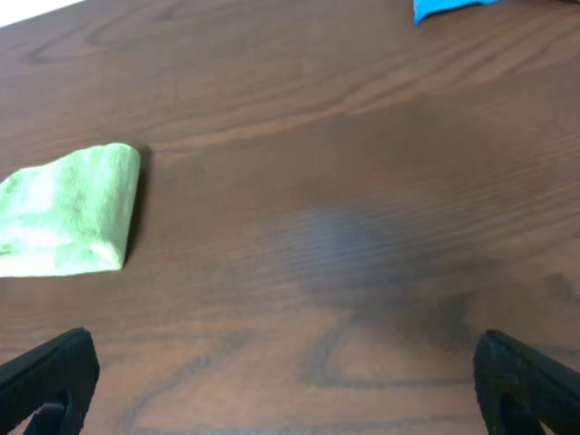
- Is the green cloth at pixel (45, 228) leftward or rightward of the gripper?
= left
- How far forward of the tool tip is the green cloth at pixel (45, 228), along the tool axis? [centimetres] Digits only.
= 20.6
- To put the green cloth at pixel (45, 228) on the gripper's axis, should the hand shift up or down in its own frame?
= down
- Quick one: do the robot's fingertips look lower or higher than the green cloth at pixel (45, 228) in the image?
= lower
